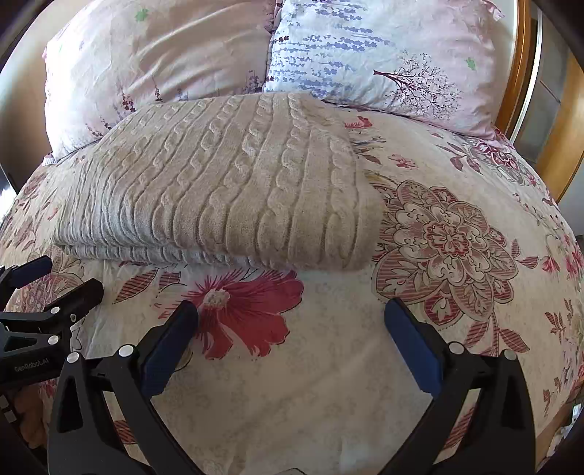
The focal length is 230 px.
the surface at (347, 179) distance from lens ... 11 centimeters.
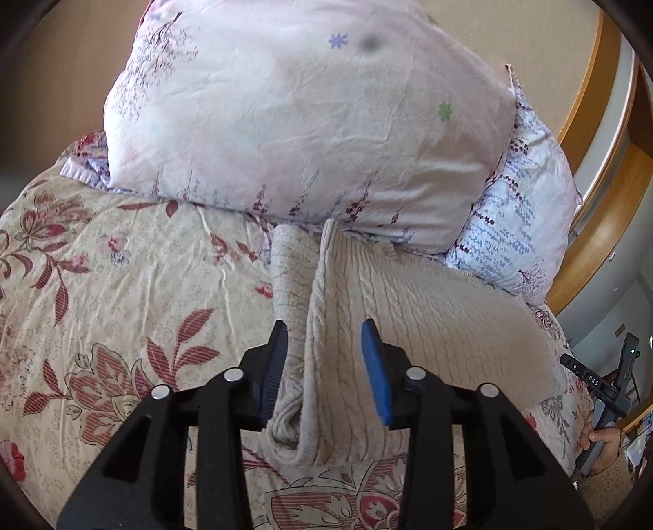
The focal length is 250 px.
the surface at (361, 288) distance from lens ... 23 centimeters.
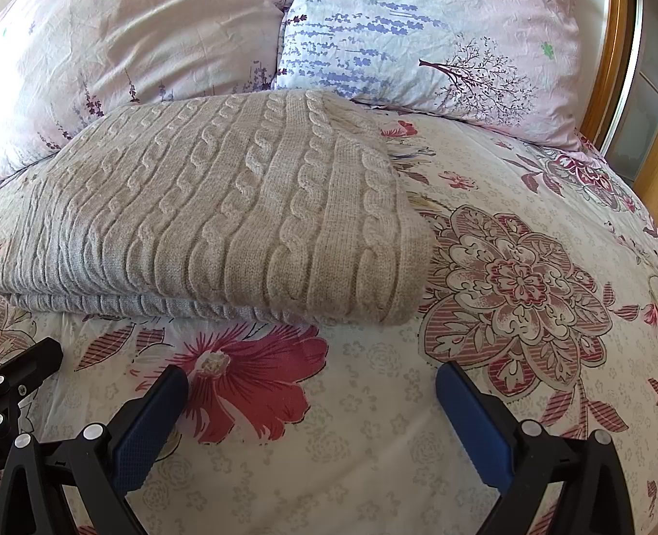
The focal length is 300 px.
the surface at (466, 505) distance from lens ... 7 centimeters.
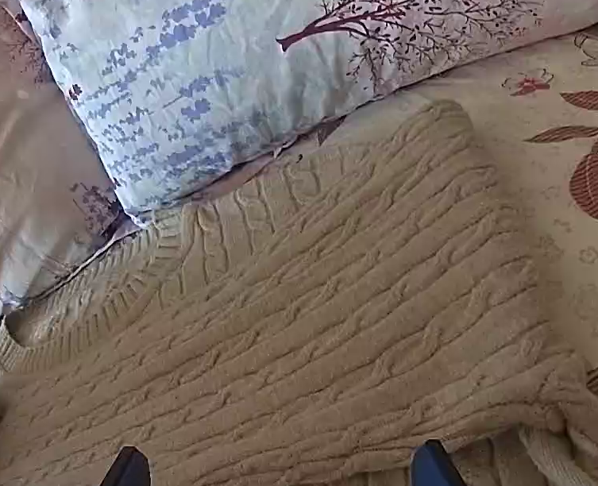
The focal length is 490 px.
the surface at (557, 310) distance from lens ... 15 centimeters.
